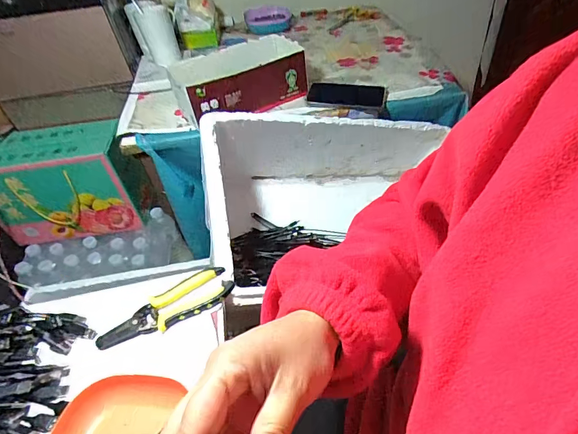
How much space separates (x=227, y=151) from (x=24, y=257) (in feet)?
2.112

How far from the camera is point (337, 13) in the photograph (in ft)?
3.678

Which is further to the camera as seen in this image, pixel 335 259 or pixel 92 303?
pixel 92 303

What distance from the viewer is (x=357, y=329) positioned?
0.259m

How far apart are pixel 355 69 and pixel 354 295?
0.750 m

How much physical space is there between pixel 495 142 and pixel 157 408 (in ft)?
1.350

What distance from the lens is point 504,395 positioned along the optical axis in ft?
0.678

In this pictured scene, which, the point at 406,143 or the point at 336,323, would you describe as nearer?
the point at 336,323

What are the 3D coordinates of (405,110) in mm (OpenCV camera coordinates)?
(249, -224, 789)

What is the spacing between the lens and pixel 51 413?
1.417 feet

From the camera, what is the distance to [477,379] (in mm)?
226

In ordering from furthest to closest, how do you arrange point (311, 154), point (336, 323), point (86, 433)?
point (311, 154) → point (86, 433) → point (336, 323)

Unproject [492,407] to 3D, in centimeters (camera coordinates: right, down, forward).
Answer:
(12.3, 11.4, 21.3)

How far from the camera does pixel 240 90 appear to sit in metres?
0.742

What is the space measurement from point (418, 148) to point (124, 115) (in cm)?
68.3

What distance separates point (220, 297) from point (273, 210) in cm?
39.9

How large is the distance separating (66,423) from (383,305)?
13.24 inches

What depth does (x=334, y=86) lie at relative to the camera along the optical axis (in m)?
0.817

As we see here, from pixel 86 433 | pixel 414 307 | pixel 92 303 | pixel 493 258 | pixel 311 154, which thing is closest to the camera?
pixel 493 258

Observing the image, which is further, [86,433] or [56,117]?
[56,117]

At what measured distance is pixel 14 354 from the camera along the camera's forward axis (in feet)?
1.558

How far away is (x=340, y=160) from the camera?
837 mm

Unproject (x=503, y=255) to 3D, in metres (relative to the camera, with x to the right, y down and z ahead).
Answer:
(0.129, 0.023, 0.215)
